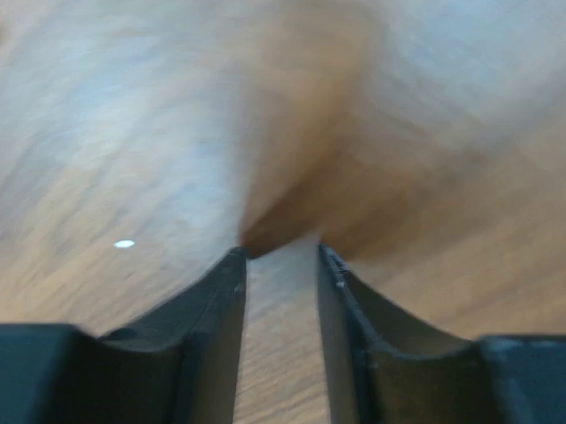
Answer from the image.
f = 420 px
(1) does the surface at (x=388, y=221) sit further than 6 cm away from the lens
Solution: Yes
